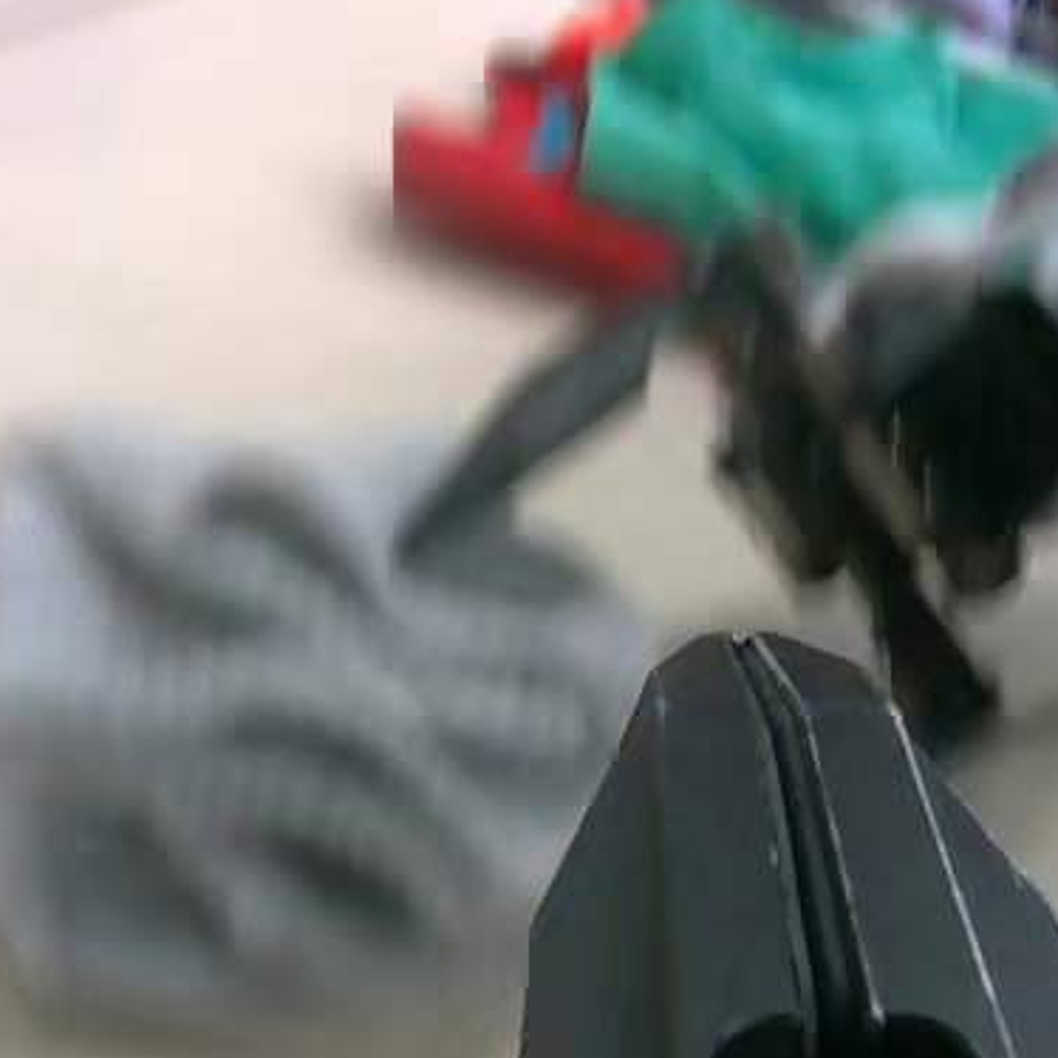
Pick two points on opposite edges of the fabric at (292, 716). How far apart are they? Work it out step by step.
Real size ≈ 7.1 cm
Endpoints: (270, 1009), (313, 454)
Size in pixels = √((313 - 270)² + (1009 - 454)²) = 557 px
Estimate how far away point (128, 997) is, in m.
0.136
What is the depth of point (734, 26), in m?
0.385
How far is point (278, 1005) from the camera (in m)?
0.140
